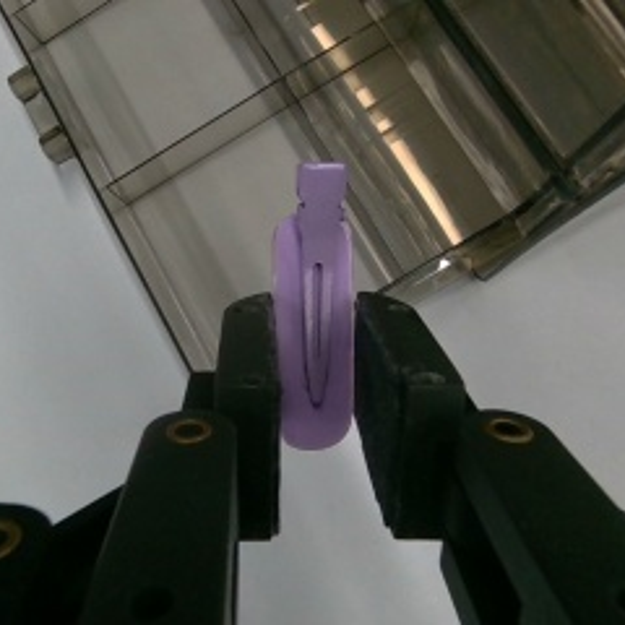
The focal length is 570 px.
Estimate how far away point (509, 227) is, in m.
0.18
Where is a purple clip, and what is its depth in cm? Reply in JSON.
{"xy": [313, 295], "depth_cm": 9.4}
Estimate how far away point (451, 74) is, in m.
0.18
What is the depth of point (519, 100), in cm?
18.0
